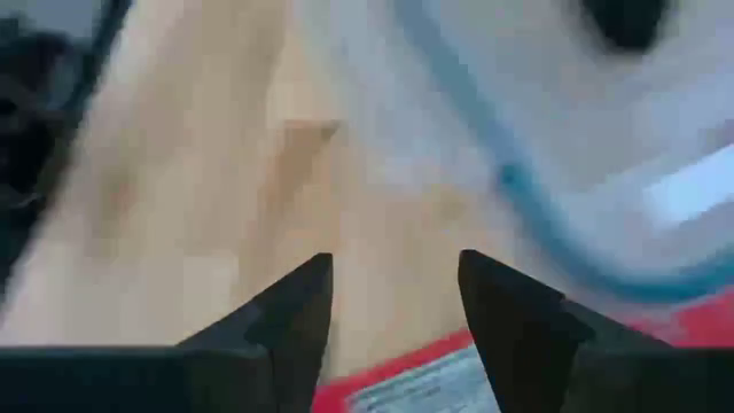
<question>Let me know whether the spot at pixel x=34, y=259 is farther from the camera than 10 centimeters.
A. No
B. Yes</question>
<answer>B. Yes</answer>
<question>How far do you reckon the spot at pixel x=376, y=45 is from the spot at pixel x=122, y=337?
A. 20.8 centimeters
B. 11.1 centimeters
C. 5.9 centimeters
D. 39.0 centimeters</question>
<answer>A. 20.8 centimeters</answer>
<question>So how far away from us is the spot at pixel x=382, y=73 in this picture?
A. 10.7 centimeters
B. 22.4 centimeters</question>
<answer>B. 22.4 centimeters</answer>
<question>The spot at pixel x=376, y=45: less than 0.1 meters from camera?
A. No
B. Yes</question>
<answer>A. No</answer>
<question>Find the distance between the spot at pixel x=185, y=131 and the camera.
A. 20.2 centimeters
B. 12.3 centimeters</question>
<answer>A. 20.2 centimeters</answer>
